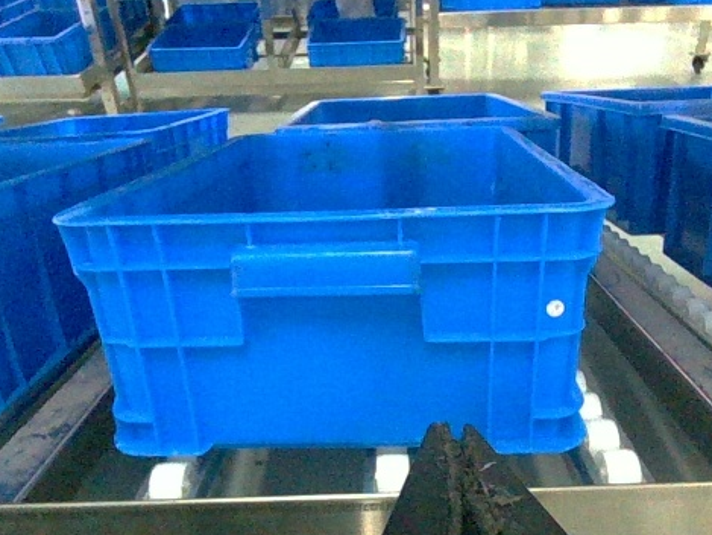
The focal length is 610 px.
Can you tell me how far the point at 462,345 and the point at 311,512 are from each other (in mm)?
130

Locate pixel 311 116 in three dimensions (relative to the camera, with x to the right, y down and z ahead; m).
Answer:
(-0.071, -0.247, 1.021)

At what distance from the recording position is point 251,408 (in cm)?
38.7

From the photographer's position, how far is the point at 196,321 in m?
0.367

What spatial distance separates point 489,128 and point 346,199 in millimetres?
191

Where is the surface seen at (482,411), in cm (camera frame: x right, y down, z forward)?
(8.0, 9.1, 37.6)

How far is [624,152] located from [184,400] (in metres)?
0.683

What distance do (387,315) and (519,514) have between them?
281 millimetres

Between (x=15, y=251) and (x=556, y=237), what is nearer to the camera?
(x=556, y=237)

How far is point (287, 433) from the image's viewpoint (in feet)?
1.284

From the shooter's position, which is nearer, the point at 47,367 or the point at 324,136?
the point at 47,367

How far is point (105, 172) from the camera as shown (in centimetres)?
66.6

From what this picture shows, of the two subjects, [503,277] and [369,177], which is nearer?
[503,277]

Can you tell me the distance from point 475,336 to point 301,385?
0.370ft

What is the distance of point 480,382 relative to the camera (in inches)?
14.52

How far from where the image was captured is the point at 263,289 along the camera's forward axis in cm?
33.9

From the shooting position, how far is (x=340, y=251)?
0.332m

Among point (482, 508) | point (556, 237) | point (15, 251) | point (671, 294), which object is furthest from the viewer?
point (671, 294)

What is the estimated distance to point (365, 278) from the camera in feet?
1.089

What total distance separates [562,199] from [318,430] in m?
0.223

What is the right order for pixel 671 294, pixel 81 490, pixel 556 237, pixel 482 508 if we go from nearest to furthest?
1. pixel 482 508
2. pixel 556 237
3. pixel 81 490
4. pixel 671 294

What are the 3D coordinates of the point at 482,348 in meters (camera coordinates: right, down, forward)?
(0.076, 0.049, 0.360)

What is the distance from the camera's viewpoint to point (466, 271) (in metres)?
0.341
